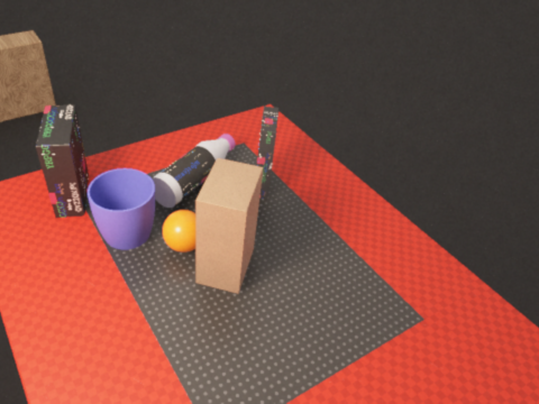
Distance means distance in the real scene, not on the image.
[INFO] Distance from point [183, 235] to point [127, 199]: 0.122 m
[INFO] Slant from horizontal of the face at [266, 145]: 90°
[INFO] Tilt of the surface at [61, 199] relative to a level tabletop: 90°
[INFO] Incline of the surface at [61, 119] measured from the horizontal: 0°
